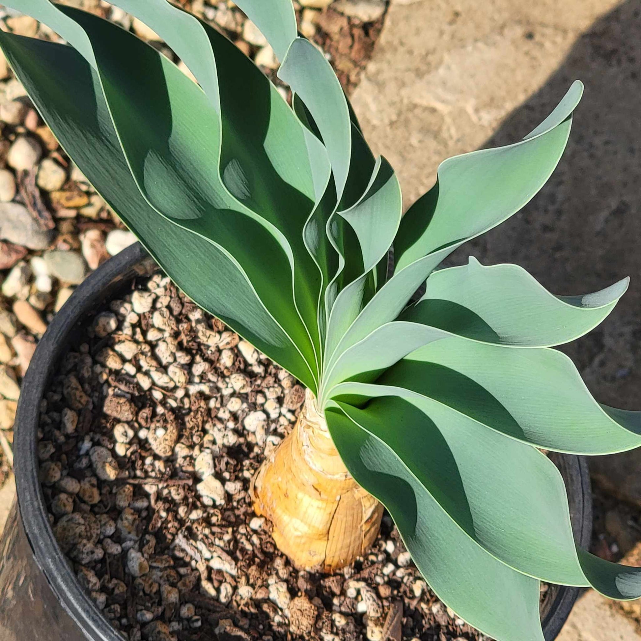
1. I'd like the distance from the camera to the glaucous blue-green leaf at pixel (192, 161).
Approx. 17.9 inches.
